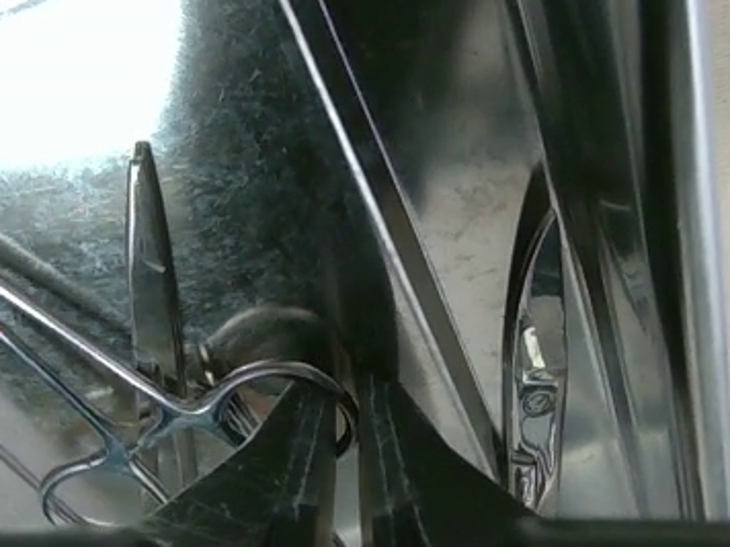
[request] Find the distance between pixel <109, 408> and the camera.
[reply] 151 mm
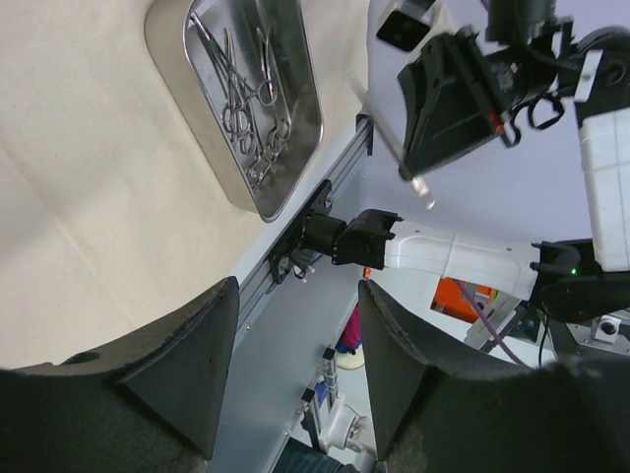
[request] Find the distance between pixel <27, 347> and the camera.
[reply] 257 mm
